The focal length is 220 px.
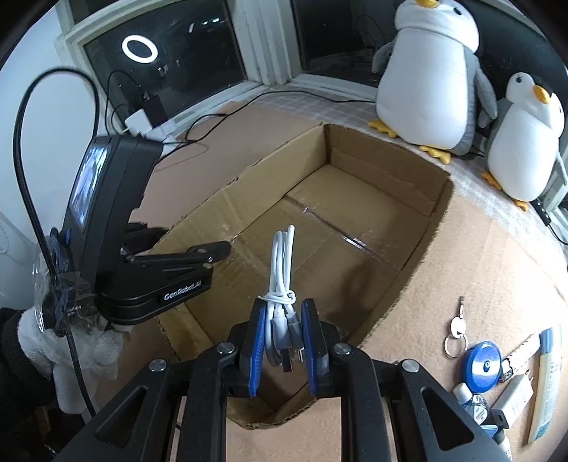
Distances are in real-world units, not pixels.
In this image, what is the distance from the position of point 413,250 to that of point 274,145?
0.254m

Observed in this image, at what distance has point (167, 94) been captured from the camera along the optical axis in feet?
1.364

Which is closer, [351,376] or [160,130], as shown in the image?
[351,376]

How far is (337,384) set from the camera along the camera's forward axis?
0.196 ft

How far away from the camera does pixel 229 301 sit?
0.645 ft

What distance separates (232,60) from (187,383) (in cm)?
67.2

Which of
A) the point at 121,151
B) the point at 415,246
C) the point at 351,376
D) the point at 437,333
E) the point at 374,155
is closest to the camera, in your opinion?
the point at 351,376

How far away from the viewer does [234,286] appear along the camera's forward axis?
204 millimetres

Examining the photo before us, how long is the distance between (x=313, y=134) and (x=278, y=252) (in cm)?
18.0

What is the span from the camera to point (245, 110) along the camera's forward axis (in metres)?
0.452

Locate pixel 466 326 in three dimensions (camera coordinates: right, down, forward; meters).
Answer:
(0.173, 0.086, 0.145)

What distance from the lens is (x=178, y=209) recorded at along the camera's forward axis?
290 millimetres

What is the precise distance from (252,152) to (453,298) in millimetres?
330

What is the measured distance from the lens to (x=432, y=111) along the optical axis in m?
0.232

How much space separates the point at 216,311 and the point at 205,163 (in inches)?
9.82

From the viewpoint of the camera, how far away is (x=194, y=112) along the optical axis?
467 millimetres

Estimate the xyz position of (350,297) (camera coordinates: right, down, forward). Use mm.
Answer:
(57, 56, 181)

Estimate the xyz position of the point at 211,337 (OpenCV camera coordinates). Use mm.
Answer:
(-66, 95, 180)

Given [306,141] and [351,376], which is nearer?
[351,376]

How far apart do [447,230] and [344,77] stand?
454 millimetres

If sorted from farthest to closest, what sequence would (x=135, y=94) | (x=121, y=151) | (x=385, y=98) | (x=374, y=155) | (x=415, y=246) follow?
(x=135, y=94), (x=385, y=98), (x=374, y=155), (x=415, y=246), (x=121, y=151)

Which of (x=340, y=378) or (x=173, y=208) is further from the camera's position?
(x=173, y=208)

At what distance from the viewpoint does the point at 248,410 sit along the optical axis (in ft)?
0.371
